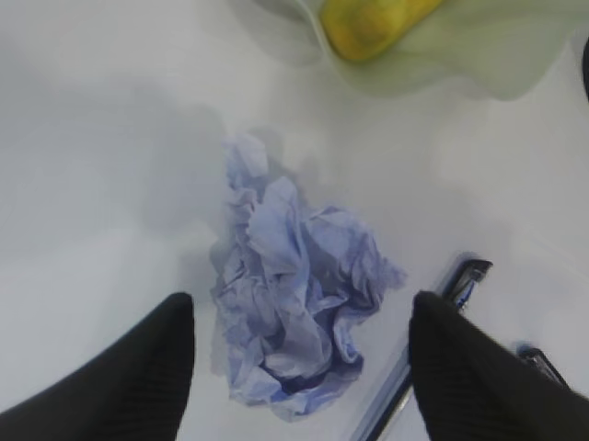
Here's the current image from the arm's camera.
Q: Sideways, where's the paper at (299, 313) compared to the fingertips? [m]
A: left by 0.001
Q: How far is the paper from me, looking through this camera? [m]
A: 0.153
